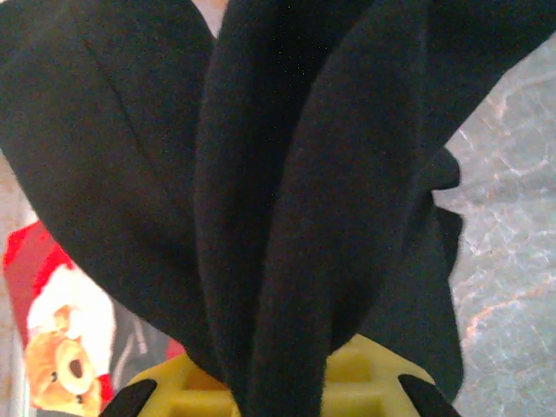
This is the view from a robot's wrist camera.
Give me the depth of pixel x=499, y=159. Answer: Estimated at 30.8cm.
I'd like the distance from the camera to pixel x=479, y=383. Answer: 28.2cm, roughly.
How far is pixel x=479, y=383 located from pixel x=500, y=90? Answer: Roughly 26.2cm.
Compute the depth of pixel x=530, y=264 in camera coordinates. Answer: 28.8cm or so.
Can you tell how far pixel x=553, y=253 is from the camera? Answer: It's roughly 28.6cm from the lens.
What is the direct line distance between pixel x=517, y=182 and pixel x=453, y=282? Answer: It comes to 10.6cm.
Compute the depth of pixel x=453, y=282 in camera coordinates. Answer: 29.9cm.
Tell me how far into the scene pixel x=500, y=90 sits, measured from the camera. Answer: About 31.7cm.
